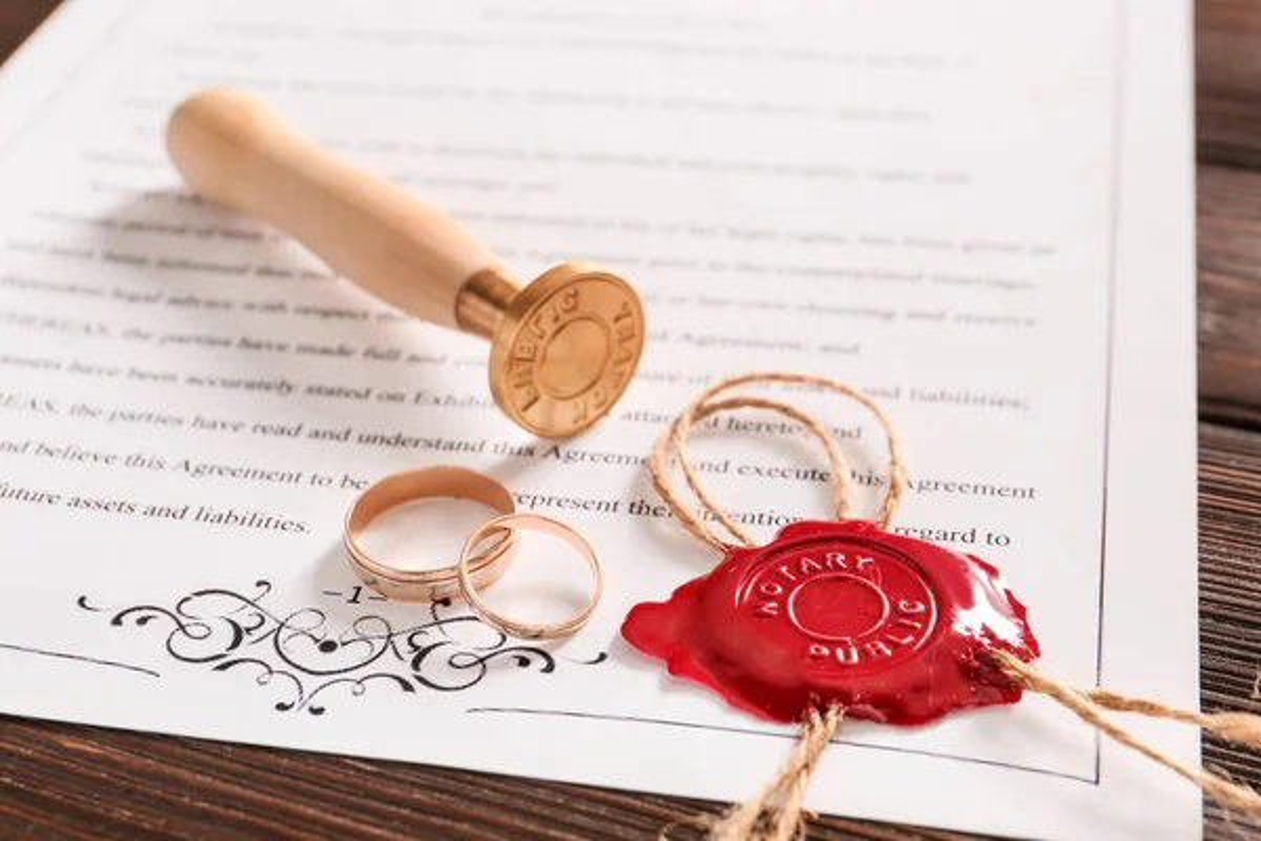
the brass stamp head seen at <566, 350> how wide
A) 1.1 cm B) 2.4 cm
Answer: B)
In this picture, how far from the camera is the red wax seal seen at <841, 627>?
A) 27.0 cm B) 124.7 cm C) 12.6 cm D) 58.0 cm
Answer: A)
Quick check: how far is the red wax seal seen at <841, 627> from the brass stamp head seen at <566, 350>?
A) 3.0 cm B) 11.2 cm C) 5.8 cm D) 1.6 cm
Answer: C)
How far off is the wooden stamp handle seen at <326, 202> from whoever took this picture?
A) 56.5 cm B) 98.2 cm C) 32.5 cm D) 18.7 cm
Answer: C)
